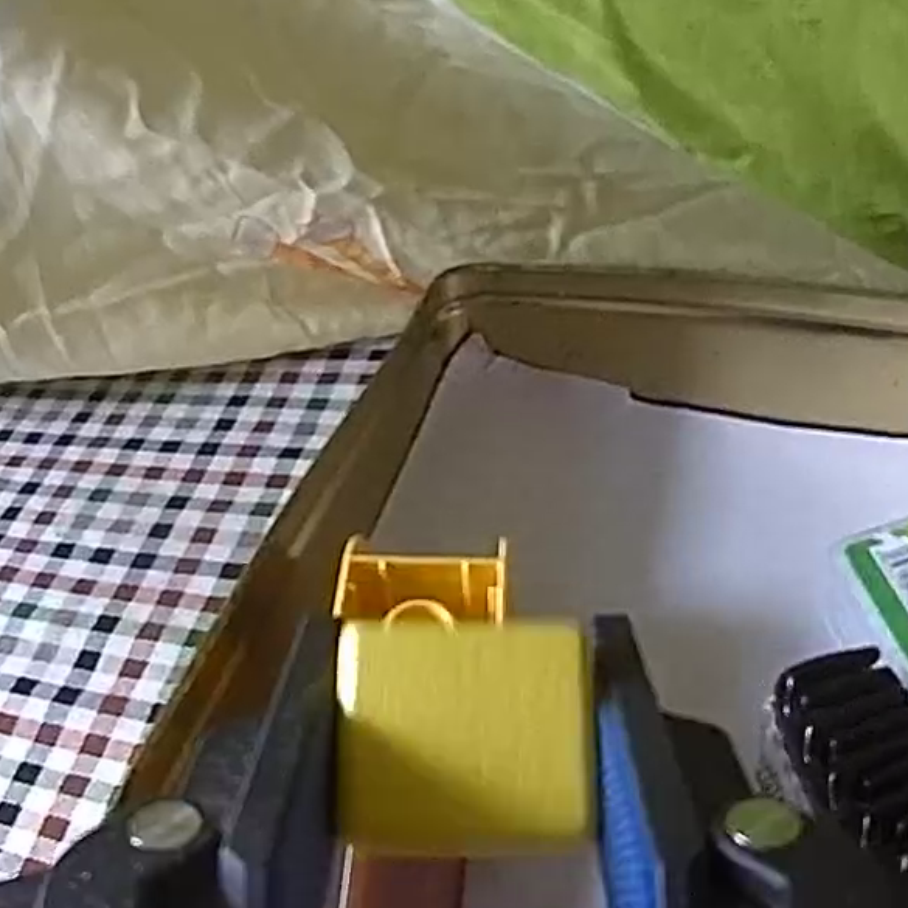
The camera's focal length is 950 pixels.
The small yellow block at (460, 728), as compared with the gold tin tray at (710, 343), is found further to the left in the image.
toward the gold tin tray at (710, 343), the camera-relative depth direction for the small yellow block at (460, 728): farther
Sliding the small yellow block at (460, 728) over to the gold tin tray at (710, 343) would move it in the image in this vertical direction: up.
